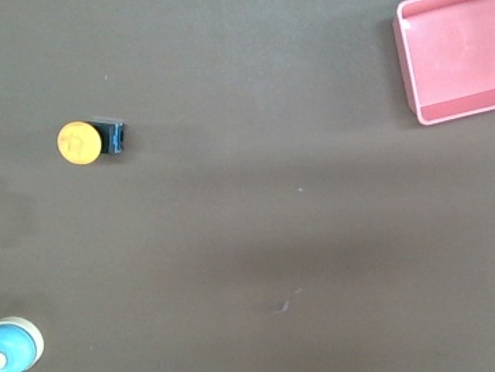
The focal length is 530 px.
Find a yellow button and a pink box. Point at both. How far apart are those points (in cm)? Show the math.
Yellow button: at (81, 144), depth ≈ 47.7 cm
Pink box: at (484, 45), depth ≈ 52.6 cm
Offset across the image ≈ 39.7 cm
Depth offset = 52.6 - 47.7 = 4.9 cm
Distance = √(offset across the image² + depth offset²) = √(39.7² + 4.9²) = 40.0 cm
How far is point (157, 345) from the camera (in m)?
0.612
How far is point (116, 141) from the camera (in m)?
0.532
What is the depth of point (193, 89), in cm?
54.0
